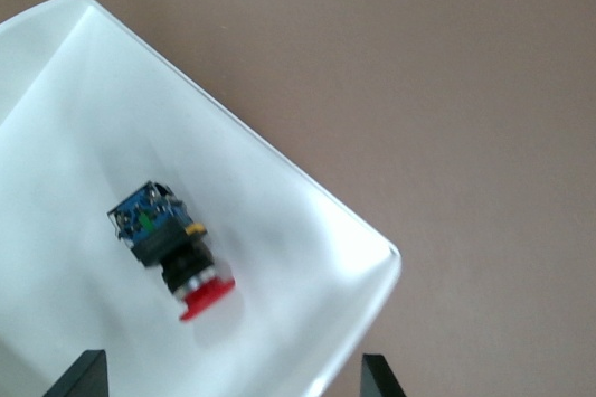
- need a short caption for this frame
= Red push button in a white bin
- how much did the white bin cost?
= Can't tell from a photo
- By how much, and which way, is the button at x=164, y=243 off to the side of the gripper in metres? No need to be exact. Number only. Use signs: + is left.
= 0.05
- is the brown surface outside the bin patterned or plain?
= Plain, no obvious pattern
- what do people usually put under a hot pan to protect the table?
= A trivet or heatproof mat
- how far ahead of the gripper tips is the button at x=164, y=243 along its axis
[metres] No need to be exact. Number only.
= 0.09
